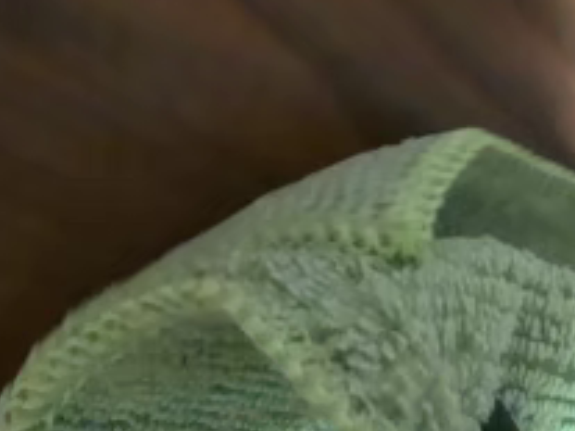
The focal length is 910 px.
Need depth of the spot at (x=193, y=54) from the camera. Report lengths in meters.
0.110 m.
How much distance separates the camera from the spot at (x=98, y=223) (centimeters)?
11.0 cm.
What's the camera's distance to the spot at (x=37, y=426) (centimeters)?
9.3 cm.
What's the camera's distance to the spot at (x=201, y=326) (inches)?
3.5 in.
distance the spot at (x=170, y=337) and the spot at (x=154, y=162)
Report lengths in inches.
1.1 in.
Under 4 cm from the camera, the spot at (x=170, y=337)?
No.
